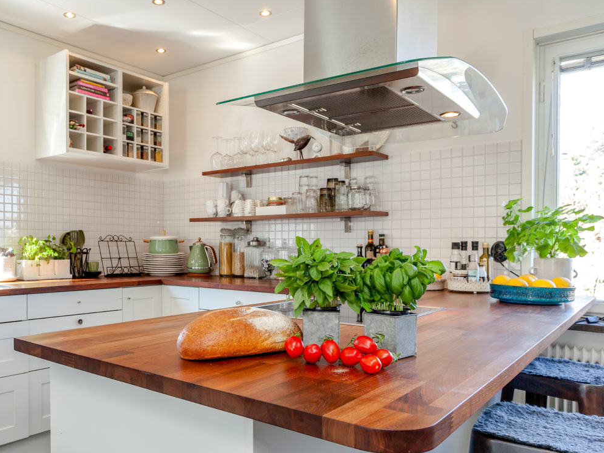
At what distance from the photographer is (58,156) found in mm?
3392

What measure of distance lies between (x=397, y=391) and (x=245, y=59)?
3.54 meters

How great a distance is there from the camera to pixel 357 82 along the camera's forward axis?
1.67 m

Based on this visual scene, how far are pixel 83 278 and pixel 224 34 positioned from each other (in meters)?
2.06

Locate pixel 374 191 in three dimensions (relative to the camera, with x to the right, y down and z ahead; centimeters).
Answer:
(47, -23, 311)

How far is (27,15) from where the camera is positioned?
10.5 feet

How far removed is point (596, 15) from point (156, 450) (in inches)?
112

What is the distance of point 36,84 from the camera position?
11.4 ft

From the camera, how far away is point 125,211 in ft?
13.4

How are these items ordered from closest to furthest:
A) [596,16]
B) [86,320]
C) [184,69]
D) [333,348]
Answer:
1. [333,348]
2. [596,16]
3. [86,320]
4. [184,69]

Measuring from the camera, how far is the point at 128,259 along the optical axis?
13.3ft

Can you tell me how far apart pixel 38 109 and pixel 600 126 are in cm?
364

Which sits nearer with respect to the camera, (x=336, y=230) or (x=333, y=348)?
(x=333, y=348)

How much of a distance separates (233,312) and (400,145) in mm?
2213

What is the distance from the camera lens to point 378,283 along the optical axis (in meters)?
1.06

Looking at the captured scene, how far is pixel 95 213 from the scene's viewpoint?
3.84m

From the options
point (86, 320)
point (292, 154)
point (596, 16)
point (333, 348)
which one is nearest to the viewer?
point (333, 348)

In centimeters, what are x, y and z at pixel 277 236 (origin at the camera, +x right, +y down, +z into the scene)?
(-18, 8, 366)

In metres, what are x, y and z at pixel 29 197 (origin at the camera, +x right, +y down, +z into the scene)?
(-1.95, -0.21, 3.43)

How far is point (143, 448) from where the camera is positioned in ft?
3.67

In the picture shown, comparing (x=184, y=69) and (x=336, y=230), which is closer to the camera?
(x=336, y=230)

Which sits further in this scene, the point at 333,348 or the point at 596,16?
the point at 596,16

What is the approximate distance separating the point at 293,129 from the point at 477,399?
2711 mm
